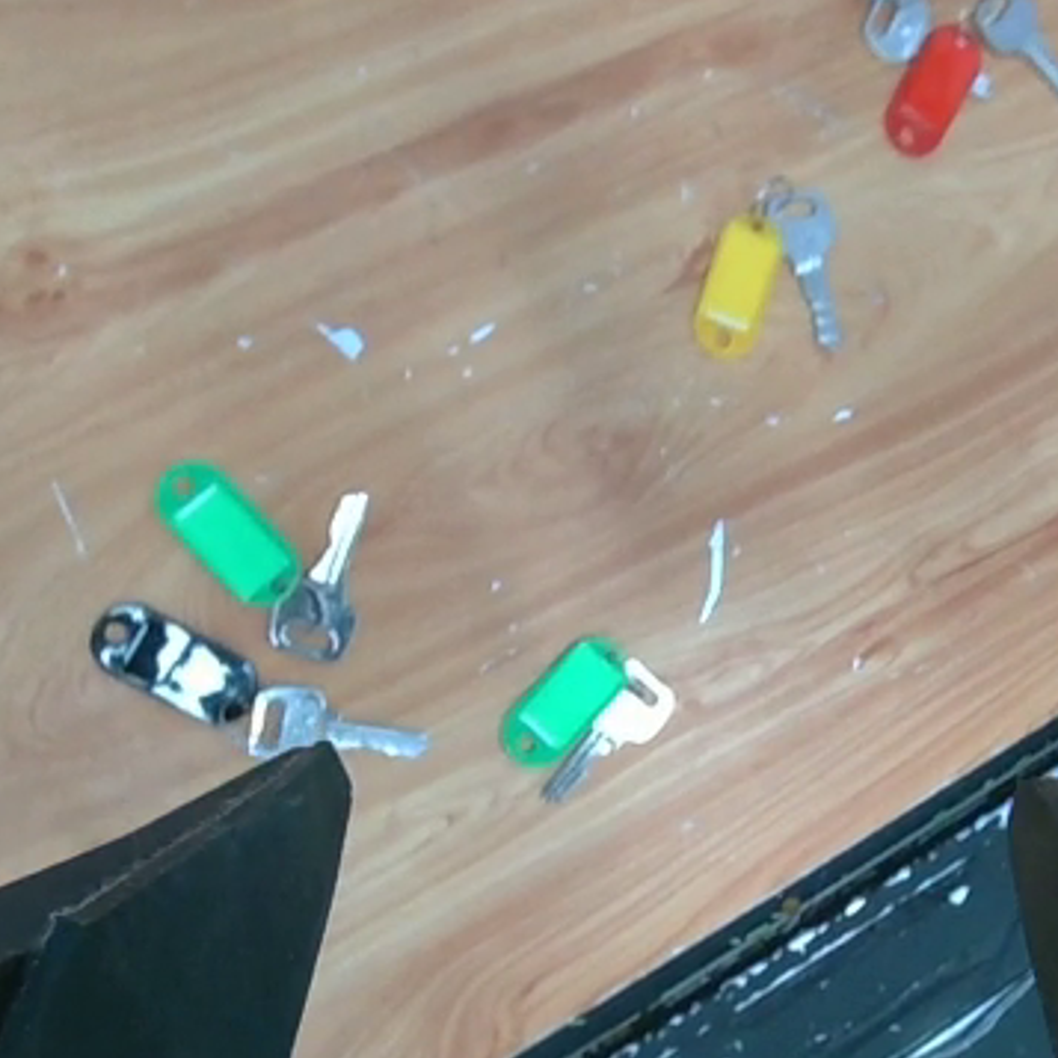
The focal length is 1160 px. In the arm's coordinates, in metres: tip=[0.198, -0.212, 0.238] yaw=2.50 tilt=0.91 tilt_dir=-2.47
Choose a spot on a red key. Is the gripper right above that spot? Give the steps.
Red key: at (929, 90)
Going straight down, the gripper lands at: (458, 699)
Error right in the image ≈ 0.155 m
Error up in the image ≈ 0.212 m
Image right, in the arm's axes = (cos(yaw), sin(yaw)) = (cos(2.50), sin(2.50)) = (-0.801, 0.598)
Image up, in the arm's axes = (-sin(yaw), cos(yaw)) = (-0.598, -0.801)
Move = error right · image right + error up · image up = 0.155 · (-0.801, 0.598) + 0.212 · (-0.598, -0.801) = (-0.251, -0.077) m
New position = tip + move = (0.198, -0.212) + (-0.251, -0.077) = (-0.053, -0.289) m
Distance to move = √((-0.251)² + (-0.077)²) = 0.263 m
Lined up (within 0.02 m)? 0.263 ≥ 0.02, so no
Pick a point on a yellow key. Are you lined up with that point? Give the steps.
Yellow key: at (736, 283)
Going straight down, the gripper lands at: (458, 699)
Error right in the image ≈ 0.086 m
Error up in the image ≈ 0.138 m
Image right, in the arm's axes = (cos(yaw), sin(yaw)) = (cos(2.50), sin(2.50)) = (-0.801, 0.598)
Image up, in the arm's axes = (-sin(yaw), cos(yaw)) = (-0.598, -0.801)
Move = error right · image right + error up · image up = 0.086 · (-0.801, 0.598) + 0.138 · (-0.598, -0.801) = (-0.151, -0.059) m
New position = tip + move = (0.198, -0.212) + (-0.151, -0.059) = (0.047, -0.271) m
Distance to move = √((-0.151)² + (-0.059)²) = 0.162 m
Lined up (within 0.02 m)? 0.162 ≥ 0.02, so no
